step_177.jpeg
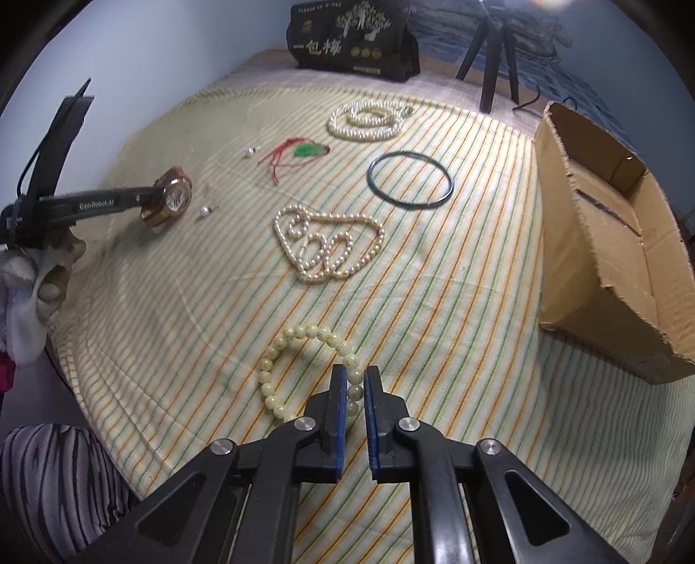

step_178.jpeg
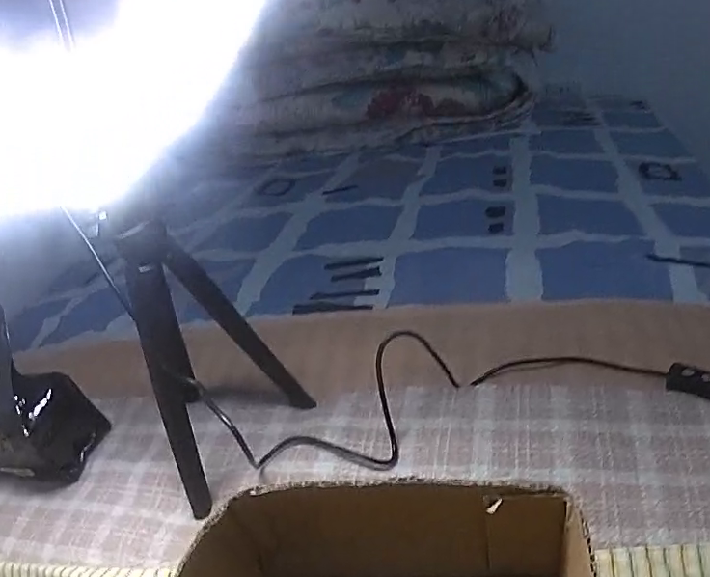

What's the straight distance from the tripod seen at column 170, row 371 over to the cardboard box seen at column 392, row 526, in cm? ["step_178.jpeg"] The tripod seen at column 170, row 371 and the cardboard box seen at column 392, row 526 are 17.2 centimeters apart.
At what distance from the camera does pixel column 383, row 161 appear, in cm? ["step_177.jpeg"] The camera is separated from pixel column 383, row 161 by 20.6 centimeters.
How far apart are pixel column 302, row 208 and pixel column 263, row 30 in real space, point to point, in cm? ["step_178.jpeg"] The real-world distance between pixel column 302, row 208 and pixel column 263, row 30 is approximately 40.1 centimeters.
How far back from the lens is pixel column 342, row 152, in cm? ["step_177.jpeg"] The scene depth at pixel column 342, row 152 is 21.6 centimeters.
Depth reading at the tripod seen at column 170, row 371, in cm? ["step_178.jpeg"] Measured from the camera, the tripod seen at column 170, row 371 is 34.8 centimeters away.
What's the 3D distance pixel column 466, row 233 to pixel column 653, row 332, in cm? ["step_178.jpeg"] Measured point to point, pixel column 466, row 233 and pixel column 653, row 332 are 28.8 centimeters apart.
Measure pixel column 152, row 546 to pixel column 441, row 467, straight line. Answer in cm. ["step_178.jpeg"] Between pixel column 152, row 546 and pixel column 441, row 467, the distance is 18.8 centimeters.
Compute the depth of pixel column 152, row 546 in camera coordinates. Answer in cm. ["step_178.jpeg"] Looking through the camera, pixel column 152, row 546 is about 33.0 centimeters away.
